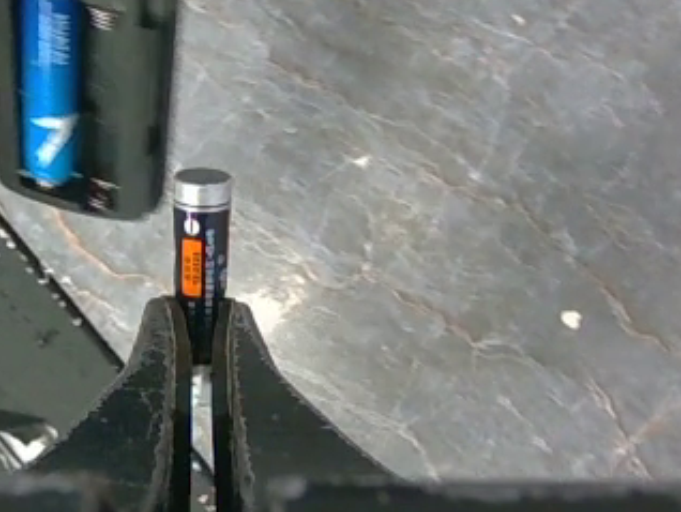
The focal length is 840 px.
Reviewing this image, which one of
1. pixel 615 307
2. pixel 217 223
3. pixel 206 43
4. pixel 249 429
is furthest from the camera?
pixel 615 307

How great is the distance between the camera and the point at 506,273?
1.071ft

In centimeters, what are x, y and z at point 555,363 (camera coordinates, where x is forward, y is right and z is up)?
(33.6, 8.0, -4.0)

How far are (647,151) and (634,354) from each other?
0.077 m

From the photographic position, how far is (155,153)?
0.161m

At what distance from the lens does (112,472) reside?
0.248 feet

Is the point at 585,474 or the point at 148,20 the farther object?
the point at 585,474

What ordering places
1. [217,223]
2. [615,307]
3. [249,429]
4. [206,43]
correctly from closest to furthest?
[249,429]
[217,223]
[206,43]
[615,307]

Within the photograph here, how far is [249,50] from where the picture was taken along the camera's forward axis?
0.994ft

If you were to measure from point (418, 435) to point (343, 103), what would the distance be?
0.440ft

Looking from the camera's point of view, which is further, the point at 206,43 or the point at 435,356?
the point at 435,356

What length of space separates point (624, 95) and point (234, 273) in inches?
6.11

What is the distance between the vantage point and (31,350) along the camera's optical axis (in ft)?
1.081

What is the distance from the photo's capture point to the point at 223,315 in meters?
0.136

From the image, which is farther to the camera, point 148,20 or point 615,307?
point 615,307

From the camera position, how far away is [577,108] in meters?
0.311

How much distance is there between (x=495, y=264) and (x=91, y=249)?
15.5 centimetres

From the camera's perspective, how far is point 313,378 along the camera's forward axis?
1.102 ft

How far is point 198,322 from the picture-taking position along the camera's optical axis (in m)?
0.143

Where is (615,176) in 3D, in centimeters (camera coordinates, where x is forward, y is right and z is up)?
(31.8, 9.8, 2.9)

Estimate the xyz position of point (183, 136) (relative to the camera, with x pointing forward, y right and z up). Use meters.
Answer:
(0.310, -0.060, 0.045)

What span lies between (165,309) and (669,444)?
26.6 centimetres

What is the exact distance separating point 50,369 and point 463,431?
0.548 ft
